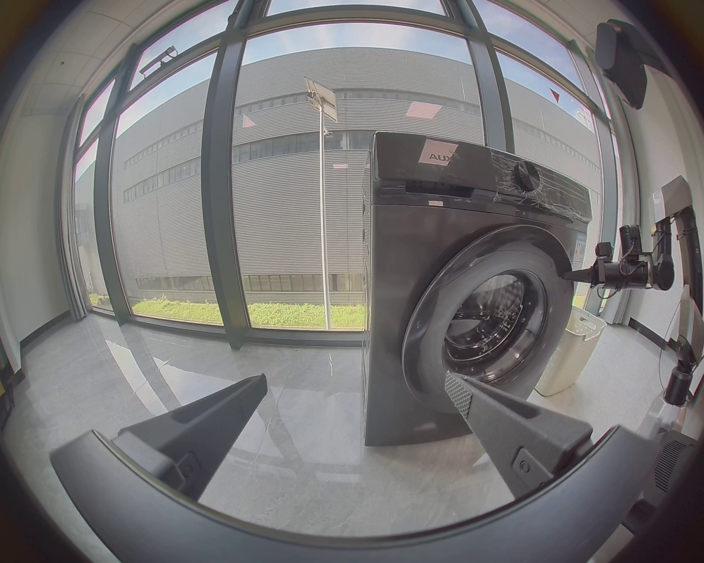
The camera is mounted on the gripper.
**Question:** Of the two, the door at pixel (491, 316) and the machine at pixel (411, 243), which is closest to the camera?
**Answer:** the machine

**Question:** Of the two, point (304, 337) and point (290, 419), which is closest to the camera?
**Answer:** point (290, 419)

**Question:** Of the two, point (508, 193) and point (190, 271), which is closest to the camera?
**Answer:** point (508, 193)

**Question:** Of the two, point (376, 163) and point (282, 349), which is closest to the camera?
**Answer:** point (376, 163)

**Question:** Point (410, 351) is how far from the camera? A rough figure will do. Spell it out.
**Answer:** three hundred twenty-five millimetres

